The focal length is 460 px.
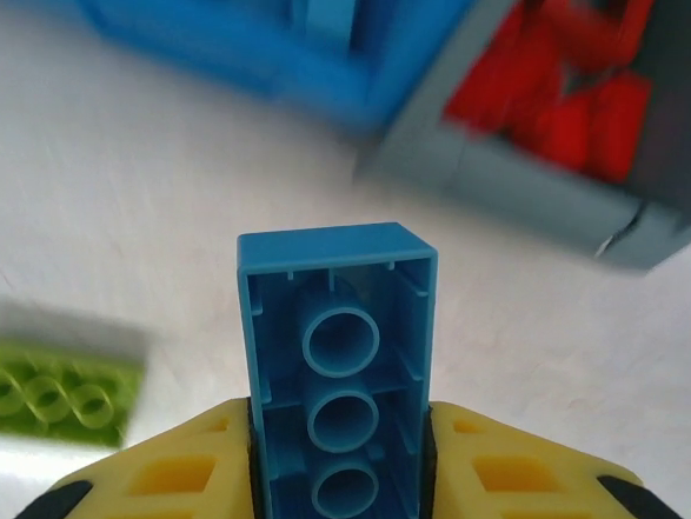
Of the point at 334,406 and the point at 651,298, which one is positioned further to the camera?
the point at 651,298

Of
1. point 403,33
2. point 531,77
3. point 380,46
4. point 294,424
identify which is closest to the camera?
point 294,424

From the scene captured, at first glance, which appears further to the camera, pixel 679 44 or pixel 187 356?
pixel 679 44

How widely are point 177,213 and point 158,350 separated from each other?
0.202 ft

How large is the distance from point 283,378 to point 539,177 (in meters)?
0.146

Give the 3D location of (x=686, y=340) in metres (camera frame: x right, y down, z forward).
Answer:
(0.223, 0.053, 0.303)

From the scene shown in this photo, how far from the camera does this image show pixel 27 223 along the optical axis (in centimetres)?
18.7

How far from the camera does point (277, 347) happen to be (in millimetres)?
88

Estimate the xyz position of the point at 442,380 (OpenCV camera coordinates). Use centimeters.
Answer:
(5.2, 6.5, 24.9)

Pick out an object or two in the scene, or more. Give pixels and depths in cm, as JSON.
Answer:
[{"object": "blue brick", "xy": [336, 348], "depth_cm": 8.5}]

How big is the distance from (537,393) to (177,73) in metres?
0.254

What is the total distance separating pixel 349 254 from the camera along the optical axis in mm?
76

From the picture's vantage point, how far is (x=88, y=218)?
0.194 meters

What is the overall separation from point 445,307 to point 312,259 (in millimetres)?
185

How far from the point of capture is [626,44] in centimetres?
23.4

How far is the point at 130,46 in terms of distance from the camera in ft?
0.569

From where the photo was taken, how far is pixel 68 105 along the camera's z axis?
0.190 meters

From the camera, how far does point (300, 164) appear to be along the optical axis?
220 mm
